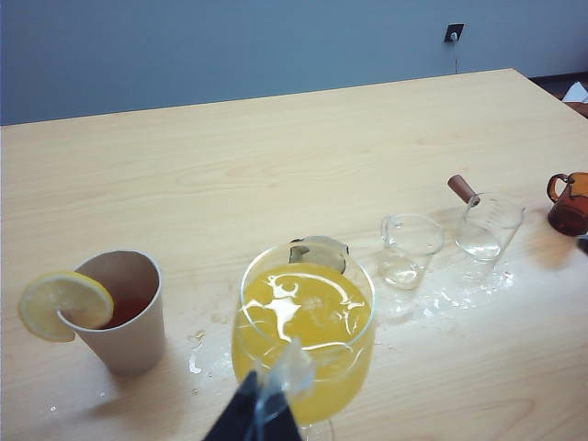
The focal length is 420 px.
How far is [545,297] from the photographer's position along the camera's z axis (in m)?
0.458

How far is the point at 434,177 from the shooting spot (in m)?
0.596

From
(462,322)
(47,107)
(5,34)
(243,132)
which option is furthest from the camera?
(47,107)

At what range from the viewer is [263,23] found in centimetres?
171.8

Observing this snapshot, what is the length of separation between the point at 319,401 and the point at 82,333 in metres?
0.191

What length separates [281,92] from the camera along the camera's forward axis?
1975mm

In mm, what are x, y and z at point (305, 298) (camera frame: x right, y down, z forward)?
(2, 39, 214)

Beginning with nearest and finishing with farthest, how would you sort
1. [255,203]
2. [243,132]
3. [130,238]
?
[130,238] → [255,203] → [243,132]

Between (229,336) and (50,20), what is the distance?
1.580 metres

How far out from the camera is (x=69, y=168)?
55.7cm

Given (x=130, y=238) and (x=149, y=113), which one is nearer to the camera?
(x=130, y=238)

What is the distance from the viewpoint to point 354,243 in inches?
19.53

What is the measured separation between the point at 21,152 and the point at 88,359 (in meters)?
0.352

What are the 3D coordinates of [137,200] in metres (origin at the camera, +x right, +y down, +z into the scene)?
(-0.205, -0.026, 0.522)

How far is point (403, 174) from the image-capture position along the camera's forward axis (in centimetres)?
59.9

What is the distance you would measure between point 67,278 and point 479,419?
1.150ft

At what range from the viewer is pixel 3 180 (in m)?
0.532

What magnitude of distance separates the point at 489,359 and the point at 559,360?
0.232 ft

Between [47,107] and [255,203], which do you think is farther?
[47,107]

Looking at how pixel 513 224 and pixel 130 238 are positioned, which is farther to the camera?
pixel 513 224

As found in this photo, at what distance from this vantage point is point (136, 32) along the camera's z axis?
158.8 centimetres

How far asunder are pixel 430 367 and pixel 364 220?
0.647 feet

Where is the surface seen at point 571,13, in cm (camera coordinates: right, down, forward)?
(148.2, -114.8, 228.8)
